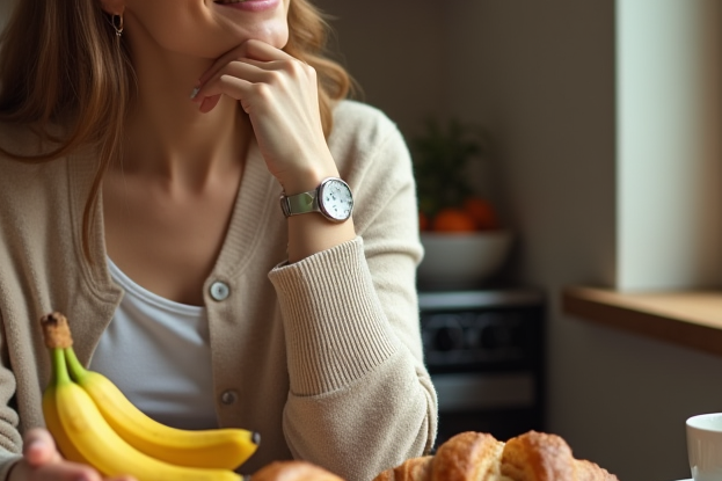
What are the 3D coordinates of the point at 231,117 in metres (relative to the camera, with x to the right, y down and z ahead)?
(-0.18, -0.17, 1.76)

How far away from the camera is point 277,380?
1.59 metres

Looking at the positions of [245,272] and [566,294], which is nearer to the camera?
[245,272]

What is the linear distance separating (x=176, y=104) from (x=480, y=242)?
1231 millimetres

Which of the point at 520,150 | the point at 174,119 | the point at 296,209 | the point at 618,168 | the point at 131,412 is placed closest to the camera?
the point at 131,412

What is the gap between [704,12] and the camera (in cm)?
253

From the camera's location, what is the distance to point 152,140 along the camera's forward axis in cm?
176

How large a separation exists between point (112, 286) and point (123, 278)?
1.2 inches

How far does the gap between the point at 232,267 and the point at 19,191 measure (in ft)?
0.94

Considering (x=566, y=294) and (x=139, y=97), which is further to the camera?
(x=566, y=294)

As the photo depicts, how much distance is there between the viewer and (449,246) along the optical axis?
9.34 ft

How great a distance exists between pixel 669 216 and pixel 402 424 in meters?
1.29

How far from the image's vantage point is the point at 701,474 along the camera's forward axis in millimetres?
1046

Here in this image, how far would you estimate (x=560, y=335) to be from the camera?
2.81 m

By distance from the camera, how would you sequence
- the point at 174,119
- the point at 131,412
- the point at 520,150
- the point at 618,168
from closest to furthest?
the point at 131,412 < the point at 174,119 < the point at 618,168 < the point at 520,150

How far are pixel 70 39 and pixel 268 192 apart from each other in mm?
341

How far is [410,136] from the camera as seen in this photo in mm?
3415

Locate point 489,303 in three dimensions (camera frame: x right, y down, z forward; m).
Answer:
(0.27, 0.13, 2.81)

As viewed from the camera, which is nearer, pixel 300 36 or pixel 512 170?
pixel 300 36

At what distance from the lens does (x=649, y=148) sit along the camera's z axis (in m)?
2.53

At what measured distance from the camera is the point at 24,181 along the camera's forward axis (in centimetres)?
162

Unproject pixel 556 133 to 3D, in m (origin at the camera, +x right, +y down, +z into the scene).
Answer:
(0.41, -0.23, 2.78)

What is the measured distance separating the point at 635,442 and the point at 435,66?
1.28 m
